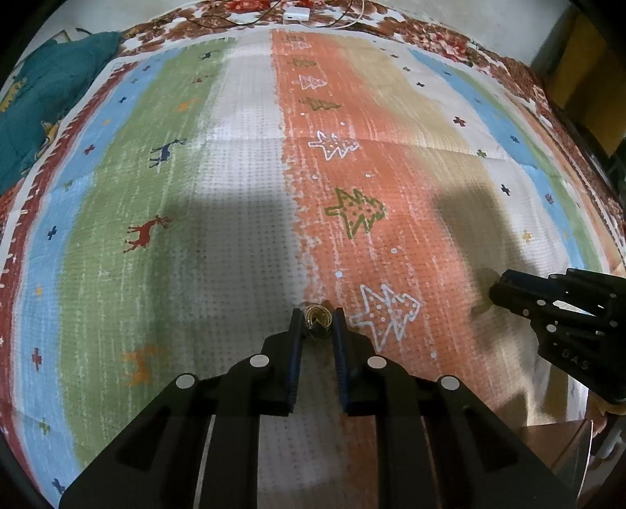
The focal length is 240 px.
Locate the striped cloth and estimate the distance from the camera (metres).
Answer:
[242,219], 0.144 metres

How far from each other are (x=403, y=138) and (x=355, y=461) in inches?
10.19

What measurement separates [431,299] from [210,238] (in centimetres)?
14.1

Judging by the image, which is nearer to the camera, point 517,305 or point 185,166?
point 517,305

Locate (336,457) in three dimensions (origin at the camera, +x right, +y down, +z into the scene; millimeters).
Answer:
(10, 102, 93)

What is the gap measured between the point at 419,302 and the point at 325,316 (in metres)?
0.059

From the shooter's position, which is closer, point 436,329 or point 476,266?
point 436,329

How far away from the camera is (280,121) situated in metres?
0.188

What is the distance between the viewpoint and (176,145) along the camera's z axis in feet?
0.539

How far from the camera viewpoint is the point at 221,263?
0.129m

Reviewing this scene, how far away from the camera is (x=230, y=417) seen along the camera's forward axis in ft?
0.169

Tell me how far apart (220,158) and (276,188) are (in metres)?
0.054

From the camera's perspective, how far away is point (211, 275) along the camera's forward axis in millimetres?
125

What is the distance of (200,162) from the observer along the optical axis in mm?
158

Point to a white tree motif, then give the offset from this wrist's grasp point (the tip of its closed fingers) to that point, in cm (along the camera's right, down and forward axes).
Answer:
[385, 313], offset (3.9, -0.4, 0.0)

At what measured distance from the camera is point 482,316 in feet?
0.451

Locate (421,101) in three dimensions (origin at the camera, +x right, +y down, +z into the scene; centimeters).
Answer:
(14.2, -21.4, 25.3)

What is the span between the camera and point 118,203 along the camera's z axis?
0.445ft

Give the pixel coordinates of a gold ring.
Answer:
(317,316)
